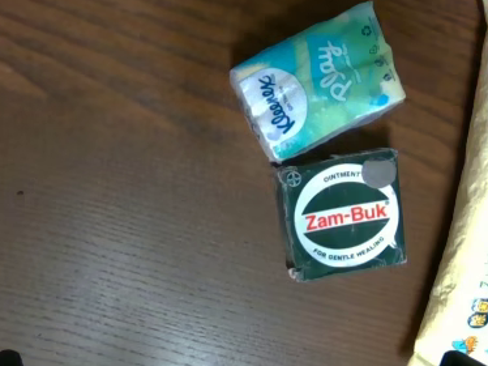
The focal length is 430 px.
the green packet at (317, 84), width
5.1 cm

Estimate depth: the green packet at (317, 84).
20.3 cm

Quick question, how long is the green packet at (317, 84)?
7.6 cm

